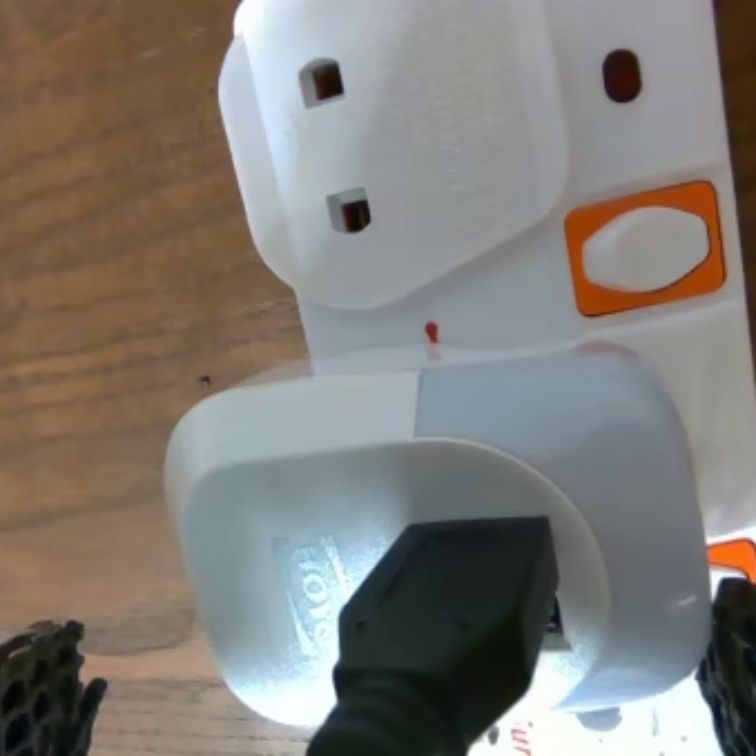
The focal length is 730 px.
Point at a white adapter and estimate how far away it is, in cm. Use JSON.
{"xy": [476, 137], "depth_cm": 9.7}
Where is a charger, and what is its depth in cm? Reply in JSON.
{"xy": [447, 612], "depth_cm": 6.0}
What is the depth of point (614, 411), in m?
0.080
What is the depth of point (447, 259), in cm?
10.3
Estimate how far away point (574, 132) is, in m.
0.096
